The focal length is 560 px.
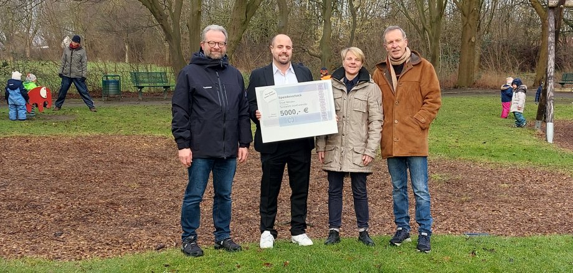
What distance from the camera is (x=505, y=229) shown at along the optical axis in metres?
6.96

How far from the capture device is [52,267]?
200 inches

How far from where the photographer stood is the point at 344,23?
32312mm

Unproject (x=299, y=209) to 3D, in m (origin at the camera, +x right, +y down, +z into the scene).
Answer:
(0.13, 0.72, 5.55)

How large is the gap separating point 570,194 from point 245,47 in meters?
25.4

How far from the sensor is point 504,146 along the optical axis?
42.5 ft

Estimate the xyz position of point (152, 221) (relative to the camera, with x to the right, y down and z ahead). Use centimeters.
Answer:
(-169, 107, 711)

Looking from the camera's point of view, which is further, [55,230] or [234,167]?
[55,230]

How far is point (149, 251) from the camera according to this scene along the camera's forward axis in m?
5.79

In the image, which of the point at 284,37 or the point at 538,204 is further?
the point at 538,204

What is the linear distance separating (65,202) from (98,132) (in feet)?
20.4

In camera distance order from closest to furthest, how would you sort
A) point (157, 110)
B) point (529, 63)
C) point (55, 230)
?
point (55, 230)
point (157, 110)
point (529, 63)

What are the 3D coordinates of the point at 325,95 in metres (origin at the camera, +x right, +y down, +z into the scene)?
(0.36, -0.38, 5.29)

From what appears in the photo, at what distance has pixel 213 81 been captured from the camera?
5.00 meters

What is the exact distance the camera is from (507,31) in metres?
36.8

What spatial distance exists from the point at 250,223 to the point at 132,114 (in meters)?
11.0

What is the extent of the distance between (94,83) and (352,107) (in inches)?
804

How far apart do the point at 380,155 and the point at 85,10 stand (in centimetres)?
1910

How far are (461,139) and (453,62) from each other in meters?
21.8

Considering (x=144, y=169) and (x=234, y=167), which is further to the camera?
(x=144, y=169)

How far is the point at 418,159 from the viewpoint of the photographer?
17.3 ft

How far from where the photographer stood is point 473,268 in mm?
4832

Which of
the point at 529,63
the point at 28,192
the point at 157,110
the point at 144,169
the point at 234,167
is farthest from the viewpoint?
the point at 529,63
